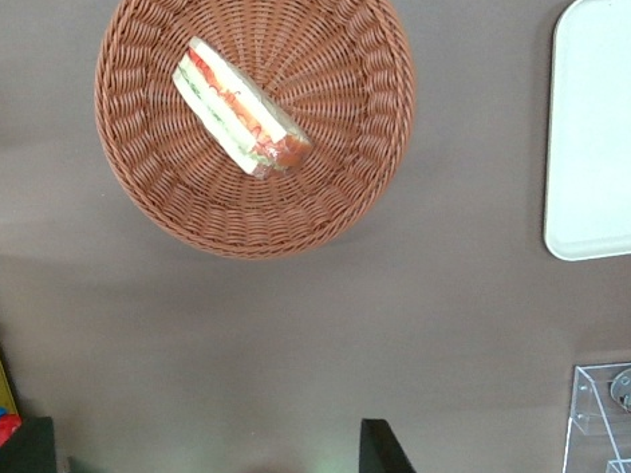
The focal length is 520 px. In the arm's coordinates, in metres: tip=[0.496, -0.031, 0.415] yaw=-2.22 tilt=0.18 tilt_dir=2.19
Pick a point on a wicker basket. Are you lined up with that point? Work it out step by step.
Wicker basket: pixel (287, 6)
Spot straight below the gripper: (256, 181)
Gap right in the picture ≈ 0.030 m
Gap up in the picture ≈ 0.164 m
Picture right, in the arm's axes = (cos(yaw), sin(yaw)) = (cos(-2.22), sin(-2.22)) = (-0.605, -0.797)
Picture up, in the arm's axes = (-sin(yaw), cos(yaw)) = (0.797, -0.605)
Move = gap right × picture right + gap up × picture up = 0.030 × (-0.605, -0.797) + 0.164 × (0.797, -0.605) = (0.113, -0.123) m
Goal = tip + move = (0.496, -0.031) + (0.113, -0.123) = (0.609, -0.154) m
Distance to move = √(0.113² + (-0.123)²) = 0.167 m
Lined up (within 0.02 m)? 0.167 ≥ 0.02, so no
